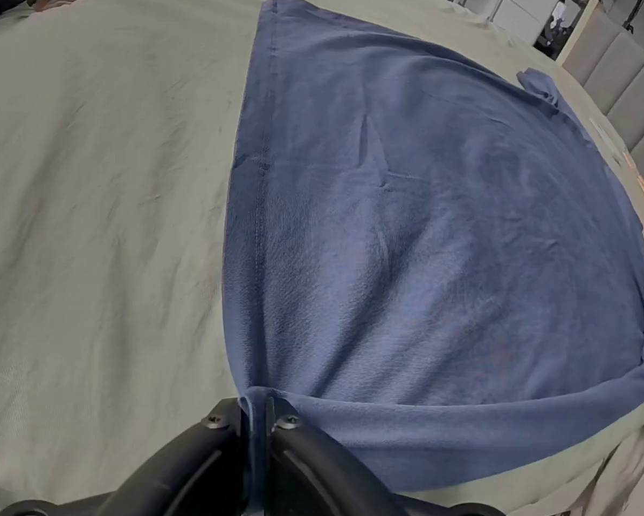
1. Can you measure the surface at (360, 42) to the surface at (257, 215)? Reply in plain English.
Close to 0.274 m.
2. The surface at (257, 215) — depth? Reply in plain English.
Close to 0.157 m.
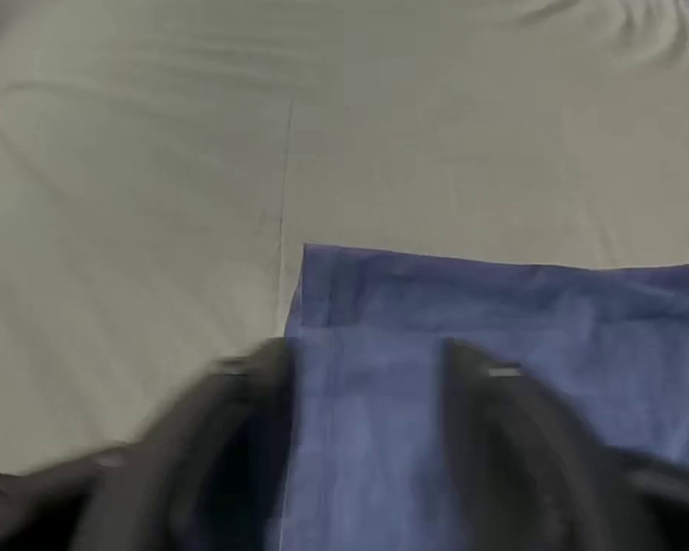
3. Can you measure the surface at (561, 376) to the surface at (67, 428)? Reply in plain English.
Close to 0.241 m.
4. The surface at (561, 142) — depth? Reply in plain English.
Close to 0.310 m.
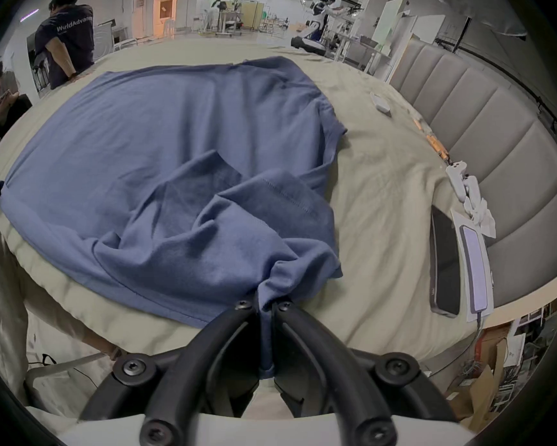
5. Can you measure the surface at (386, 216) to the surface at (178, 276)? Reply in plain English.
Close to 0.214 m.
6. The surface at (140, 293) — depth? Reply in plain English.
Close to 0.100 m.
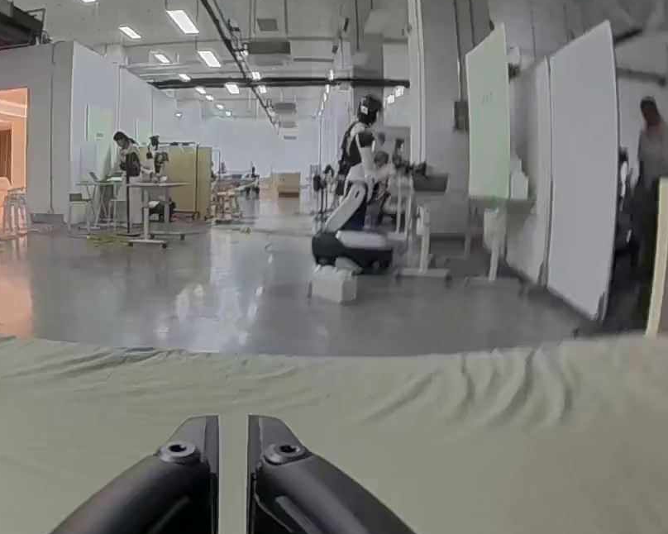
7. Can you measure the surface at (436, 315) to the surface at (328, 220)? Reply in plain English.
Close to 1.488 m.
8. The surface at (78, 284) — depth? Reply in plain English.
Close to 3.456 m.
